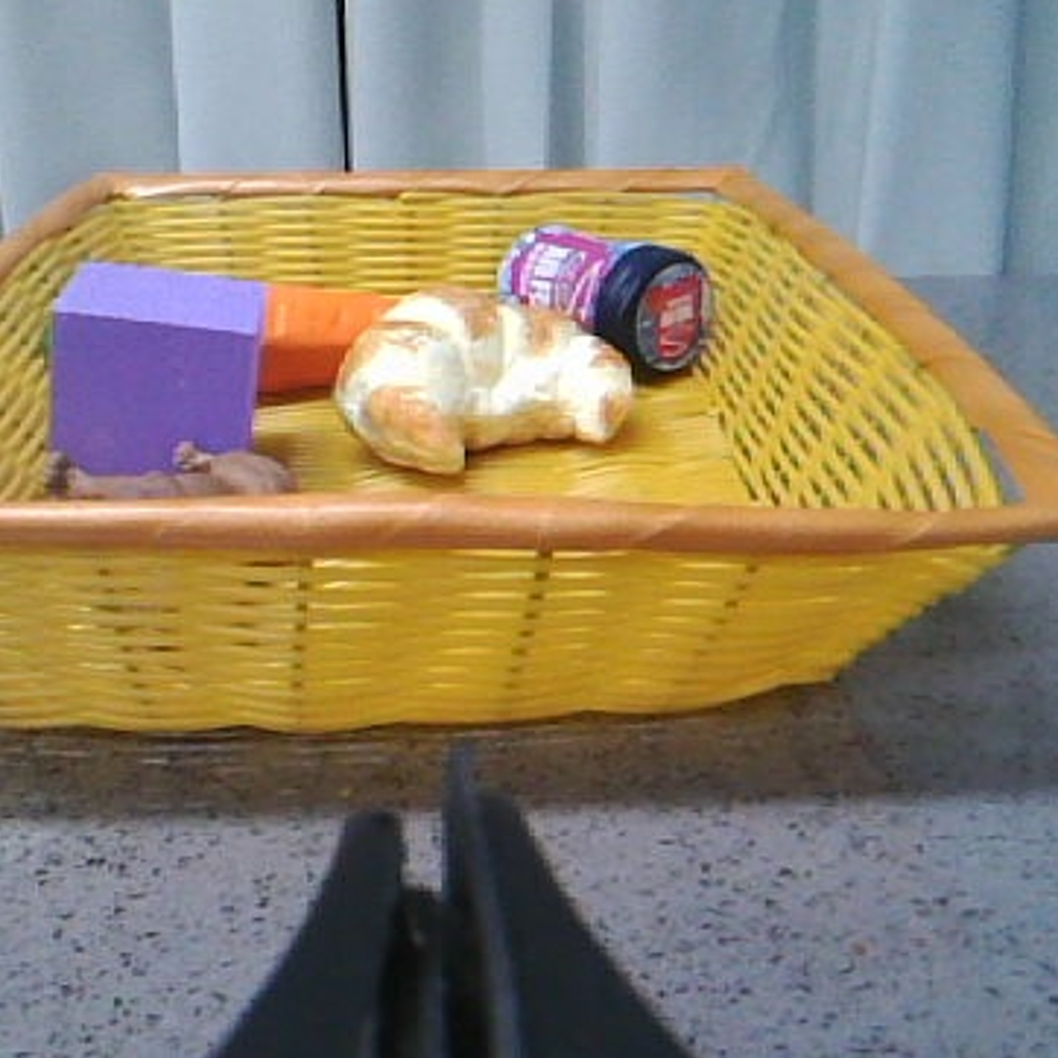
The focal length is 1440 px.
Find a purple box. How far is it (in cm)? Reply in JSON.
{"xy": [156, 363], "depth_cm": 42.0}
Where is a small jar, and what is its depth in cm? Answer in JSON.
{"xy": [635, 293], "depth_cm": 51.9}
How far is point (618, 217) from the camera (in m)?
0.612
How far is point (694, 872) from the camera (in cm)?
28.0
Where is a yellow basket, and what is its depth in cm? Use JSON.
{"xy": [740, 591], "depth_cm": 27.9}
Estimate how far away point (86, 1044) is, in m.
0.242
